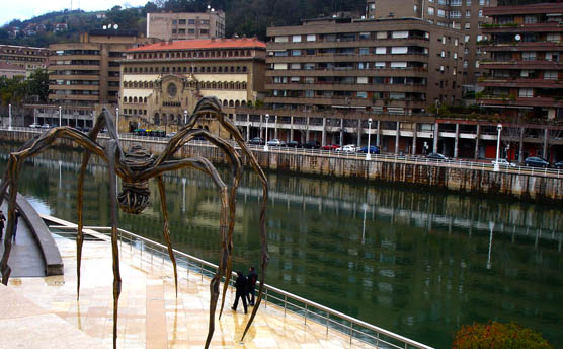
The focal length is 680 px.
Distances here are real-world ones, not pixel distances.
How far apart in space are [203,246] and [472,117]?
142 ft

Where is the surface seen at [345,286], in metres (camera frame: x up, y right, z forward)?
(-4.80, 2.76, 29.37)

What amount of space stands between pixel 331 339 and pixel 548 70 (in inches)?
2307

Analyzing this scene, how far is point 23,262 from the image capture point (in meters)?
22.5

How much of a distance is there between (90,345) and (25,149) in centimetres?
699

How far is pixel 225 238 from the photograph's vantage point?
482 inches

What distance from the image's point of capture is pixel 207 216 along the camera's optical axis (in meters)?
45.9

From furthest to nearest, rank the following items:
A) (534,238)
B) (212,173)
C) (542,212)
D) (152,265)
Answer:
1. (542,212)
2. (534,238)
3. (152,265)
4. (212,173)

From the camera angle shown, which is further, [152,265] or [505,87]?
[505,87]

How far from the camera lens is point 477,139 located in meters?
70.2

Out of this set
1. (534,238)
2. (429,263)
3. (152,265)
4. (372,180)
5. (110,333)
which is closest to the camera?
(110,333)

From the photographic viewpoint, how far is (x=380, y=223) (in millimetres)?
45254

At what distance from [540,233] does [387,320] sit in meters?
23.0

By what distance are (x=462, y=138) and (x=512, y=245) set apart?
34.5m

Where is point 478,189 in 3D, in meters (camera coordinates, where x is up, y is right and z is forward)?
(-1.24, 16.52, 57.83)

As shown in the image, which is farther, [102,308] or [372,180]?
[372,180]

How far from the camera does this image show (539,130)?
67364 millimetres

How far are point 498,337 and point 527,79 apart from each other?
62743 millimetres

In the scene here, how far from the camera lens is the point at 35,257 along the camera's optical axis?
76.5 feet

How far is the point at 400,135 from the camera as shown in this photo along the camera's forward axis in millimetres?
78185

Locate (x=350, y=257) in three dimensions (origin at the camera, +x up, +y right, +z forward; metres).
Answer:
(-4.24, 3.56, 35.22)

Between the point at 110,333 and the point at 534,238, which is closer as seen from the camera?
the point at 110,333

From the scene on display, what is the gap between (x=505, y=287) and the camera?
31.1 meters
